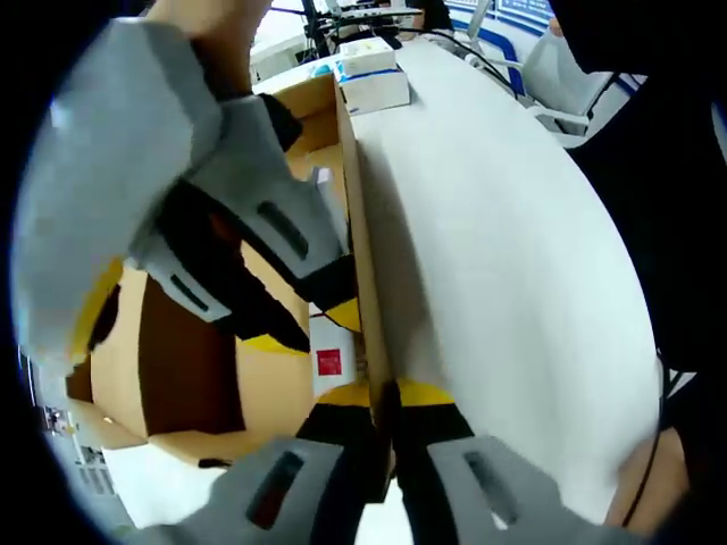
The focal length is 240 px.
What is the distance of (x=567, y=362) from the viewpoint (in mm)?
132

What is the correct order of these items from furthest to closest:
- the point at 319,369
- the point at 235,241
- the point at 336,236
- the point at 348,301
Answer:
the point at 235,241 > the point at 319,369 > the point at 348,301 > the point at 336,236

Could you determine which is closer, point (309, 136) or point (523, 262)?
point (523, 262)

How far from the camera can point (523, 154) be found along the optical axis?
0.208 metres

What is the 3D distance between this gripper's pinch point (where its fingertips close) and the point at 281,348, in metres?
0.055

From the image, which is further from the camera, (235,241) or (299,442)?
(235,241)

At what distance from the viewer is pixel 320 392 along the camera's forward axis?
0.128m

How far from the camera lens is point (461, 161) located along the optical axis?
214 mm

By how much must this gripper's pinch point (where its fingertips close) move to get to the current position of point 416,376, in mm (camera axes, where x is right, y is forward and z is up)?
(29, 27, -18)

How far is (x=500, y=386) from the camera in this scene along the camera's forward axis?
0.454 ft

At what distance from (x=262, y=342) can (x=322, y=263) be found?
6.8 cm

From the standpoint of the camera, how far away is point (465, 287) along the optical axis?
0.169 m

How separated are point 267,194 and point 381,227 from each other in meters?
0.140

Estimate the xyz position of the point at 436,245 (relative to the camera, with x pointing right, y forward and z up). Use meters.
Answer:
(0.046, 0.184, 0.023)

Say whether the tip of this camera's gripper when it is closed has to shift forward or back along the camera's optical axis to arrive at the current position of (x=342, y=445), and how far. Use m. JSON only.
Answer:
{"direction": "back", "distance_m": 0.068}

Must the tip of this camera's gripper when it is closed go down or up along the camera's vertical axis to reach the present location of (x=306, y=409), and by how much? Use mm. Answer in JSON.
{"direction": "down", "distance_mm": 48}

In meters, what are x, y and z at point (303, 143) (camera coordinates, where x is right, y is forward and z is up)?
(-0.085, 0.235, 0.151)

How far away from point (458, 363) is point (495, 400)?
0.131 ft

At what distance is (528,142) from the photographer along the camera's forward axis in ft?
0.705

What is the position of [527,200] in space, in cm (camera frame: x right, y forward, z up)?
(14.2, 18.7, 7.1)

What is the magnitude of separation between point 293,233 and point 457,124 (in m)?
0.263

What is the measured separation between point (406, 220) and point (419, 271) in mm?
47

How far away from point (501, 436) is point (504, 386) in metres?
0.039

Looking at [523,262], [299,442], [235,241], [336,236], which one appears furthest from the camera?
[235,241]

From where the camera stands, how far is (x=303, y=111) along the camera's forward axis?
196 mm

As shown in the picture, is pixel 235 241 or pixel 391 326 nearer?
pixel 391 326

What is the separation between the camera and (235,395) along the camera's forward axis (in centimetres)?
16.1
